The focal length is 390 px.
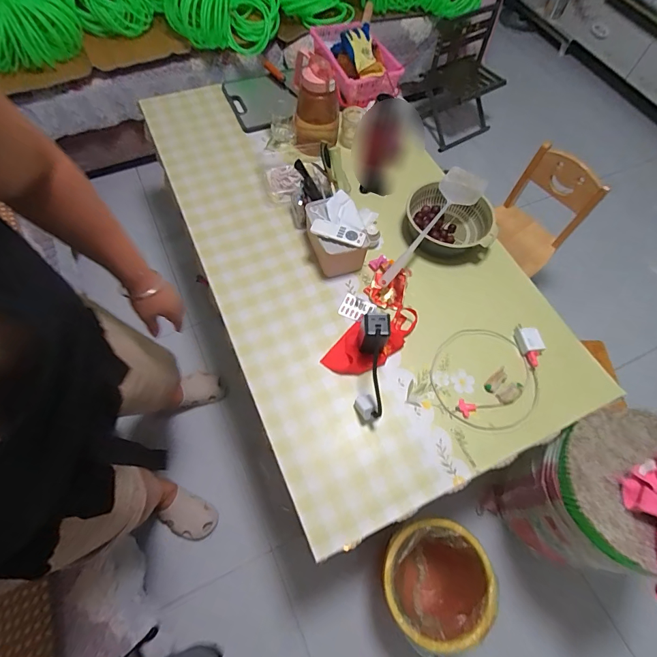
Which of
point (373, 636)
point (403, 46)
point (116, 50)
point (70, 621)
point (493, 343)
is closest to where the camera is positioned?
point (70, 621)

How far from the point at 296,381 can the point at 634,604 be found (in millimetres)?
1766

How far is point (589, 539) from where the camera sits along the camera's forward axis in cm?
79.1

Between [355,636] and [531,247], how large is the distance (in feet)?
4.365

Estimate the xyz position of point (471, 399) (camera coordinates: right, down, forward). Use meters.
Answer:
(0.312, 0.154, 0.848)

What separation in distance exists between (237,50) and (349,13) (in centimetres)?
44.7

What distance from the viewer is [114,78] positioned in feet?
4.639

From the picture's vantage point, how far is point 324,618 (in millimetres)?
1139

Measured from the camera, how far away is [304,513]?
0.734 metres

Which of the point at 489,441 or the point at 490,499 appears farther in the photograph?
the point at 490,499

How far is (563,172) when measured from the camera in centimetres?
121.3

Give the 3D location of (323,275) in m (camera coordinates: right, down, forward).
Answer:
(-0.013, -0.132, 0.970)

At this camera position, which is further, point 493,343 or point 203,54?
point 203,54

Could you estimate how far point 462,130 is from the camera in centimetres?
190.1

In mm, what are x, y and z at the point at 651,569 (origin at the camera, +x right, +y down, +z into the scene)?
(573, 427, 690)

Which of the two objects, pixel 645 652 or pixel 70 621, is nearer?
pixel 70 621

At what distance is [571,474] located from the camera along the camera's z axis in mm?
785

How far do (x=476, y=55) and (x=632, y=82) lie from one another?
1.012m

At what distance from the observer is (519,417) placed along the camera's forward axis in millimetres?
840

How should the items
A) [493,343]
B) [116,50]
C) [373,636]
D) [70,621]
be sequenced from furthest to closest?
1. [116,50]
2. [373,636]
3. [493,343]
4. [70,621]

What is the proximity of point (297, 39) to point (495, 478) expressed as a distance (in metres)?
1.730

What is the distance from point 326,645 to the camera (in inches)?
43.61

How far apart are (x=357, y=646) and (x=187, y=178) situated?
1.424 metres
